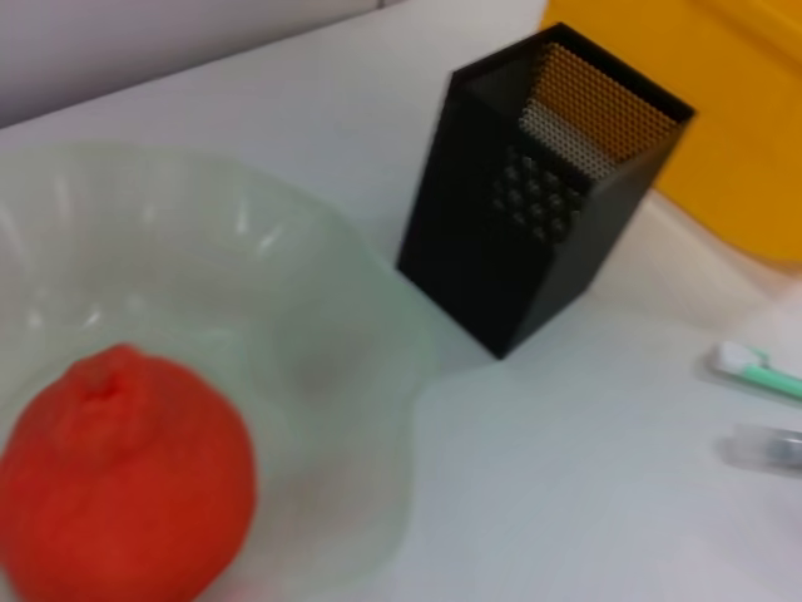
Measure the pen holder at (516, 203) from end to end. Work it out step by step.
Actual size ~ 13.0 cm
Endpoints: (443, 306), (601, 49)
Size in the image = sqrt((601 - 443)**2 + (306 - 49)**2) = 302 px
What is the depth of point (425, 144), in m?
0.43
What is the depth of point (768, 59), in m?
0.36
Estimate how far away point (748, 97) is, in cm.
37.5
